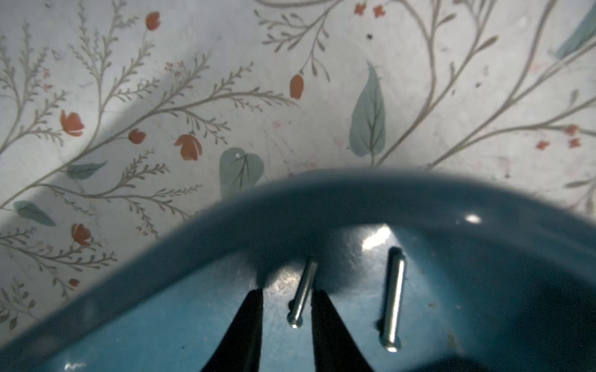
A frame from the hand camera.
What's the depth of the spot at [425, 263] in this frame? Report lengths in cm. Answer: Roughly 9.4 centimeters.
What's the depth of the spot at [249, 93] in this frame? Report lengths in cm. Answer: Roughly 8.8 centimeters.
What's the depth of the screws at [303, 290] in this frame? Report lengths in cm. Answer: Roughly 10.0 centimeters.
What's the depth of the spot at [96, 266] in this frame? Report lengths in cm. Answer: Roughly 11.7 centimeters.
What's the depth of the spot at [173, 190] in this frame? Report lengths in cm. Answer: Roughly 10.1 centimeters.
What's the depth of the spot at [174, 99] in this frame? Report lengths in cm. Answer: Roughly 9.1 centimeters.
